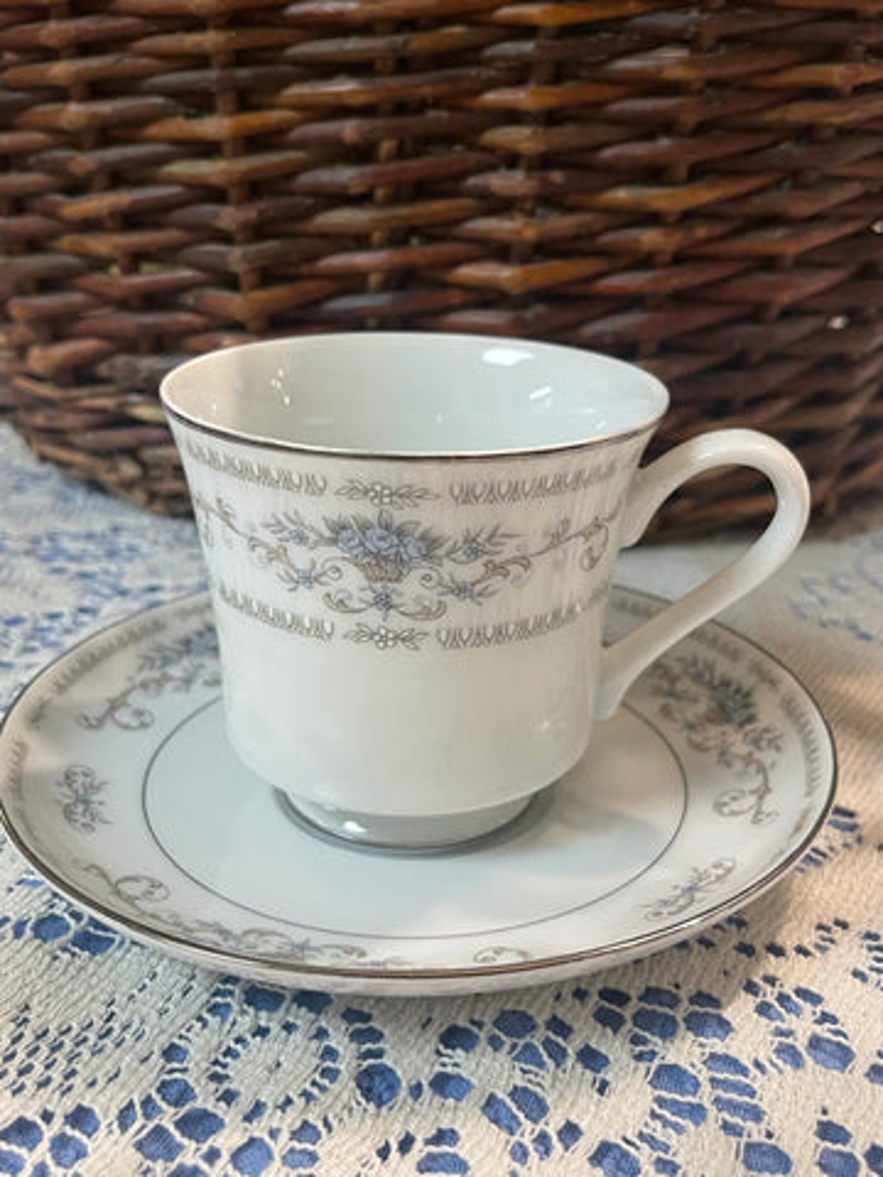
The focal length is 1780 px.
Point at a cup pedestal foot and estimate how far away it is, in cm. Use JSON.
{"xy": [403, 825], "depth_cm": 30.3}
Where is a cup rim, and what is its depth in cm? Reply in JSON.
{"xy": [405, 454], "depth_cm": 27.0}
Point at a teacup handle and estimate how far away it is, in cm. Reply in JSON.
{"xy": [722, 579], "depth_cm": 31.7}
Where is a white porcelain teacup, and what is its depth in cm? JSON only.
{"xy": [432, 562], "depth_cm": 28.2}
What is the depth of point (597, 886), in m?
0.289
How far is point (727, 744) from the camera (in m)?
0.332
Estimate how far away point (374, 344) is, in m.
0.345
